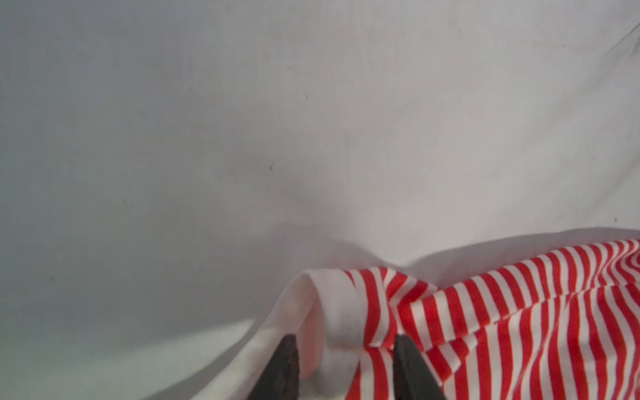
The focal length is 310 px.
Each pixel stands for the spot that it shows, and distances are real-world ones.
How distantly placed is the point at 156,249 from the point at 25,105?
50mm

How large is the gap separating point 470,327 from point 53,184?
5.51 inches

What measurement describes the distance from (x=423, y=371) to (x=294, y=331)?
4.4 centimetres

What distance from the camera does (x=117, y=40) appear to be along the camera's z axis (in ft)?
0.31

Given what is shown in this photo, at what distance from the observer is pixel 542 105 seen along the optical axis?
13.1cm

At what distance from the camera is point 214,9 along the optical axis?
0.10 m

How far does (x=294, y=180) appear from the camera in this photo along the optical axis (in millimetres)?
110

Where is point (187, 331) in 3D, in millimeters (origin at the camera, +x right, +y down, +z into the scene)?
(-42, 39, 109)

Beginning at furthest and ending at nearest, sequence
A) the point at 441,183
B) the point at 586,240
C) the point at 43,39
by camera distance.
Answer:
the point at 586,240 → the point at 441,183 → the point at 43,39

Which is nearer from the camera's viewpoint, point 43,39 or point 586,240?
point 43,39

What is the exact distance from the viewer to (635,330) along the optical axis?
0.13 meters

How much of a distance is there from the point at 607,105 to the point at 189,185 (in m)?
0.19

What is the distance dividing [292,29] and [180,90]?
0.04 metres

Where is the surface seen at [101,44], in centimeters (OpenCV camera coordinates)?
(-6.1, -4.2, 9.3)

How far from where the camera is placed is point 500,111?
0.13 m

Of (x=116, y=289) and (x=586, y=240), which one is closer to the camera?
(x=116, y=289)

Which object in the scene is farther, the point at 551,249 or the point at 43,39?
the point at 551,249

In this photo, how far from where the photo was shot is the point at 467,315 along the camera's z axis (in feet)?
0.38

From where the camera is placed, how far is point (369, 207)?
0.12m

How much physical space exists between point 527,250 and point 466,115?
0.220 ft

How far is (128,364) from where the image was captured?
0.11 meters

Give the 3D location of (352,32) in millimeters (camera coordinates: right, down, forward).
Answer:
(12, -56, 108)

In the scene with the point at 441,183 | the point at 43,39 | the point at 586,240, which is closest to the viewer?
the point at 43,39
